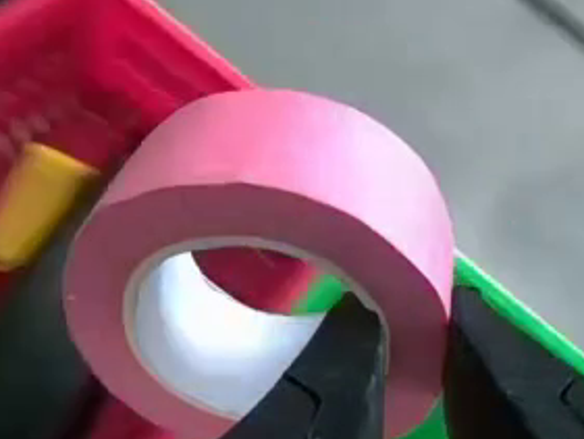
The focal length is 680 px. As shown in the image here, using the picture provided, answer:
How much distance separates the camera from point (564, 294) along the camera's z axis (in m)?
1.191

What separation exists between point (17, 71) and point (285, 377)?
16.2 centimetres

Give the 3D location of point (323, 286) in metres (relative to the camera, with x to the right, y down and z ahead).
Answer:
(0.009, 0.017, 0.176)

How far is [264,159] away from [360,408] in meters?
0.032

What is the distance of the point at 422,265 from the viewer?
0.280 ft

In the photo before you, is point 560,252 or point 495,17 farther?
point 495,17

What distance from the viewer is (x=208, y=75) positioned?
0.650 ft

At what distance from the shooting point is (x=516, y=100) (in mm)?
1363

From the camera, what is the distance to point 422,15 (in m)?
1.404

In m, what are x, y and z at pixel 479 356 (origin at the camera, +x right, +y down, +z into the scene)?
(0.023, 0.017, 0.081)

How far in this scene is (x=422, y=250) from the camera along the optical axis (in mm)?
87

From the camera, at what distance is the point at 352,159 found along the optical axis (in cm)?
8.7

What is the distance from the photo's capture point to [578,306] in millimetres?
1187

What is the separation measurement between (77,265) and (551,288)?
3.976ft

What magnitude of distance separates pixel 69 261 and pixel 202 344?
0.030 metres

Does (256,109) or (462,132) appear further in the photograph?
(462,132)

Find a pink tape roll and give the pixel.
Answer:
(269, 250)

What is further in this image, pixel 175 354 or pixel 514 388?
pixel 175 354
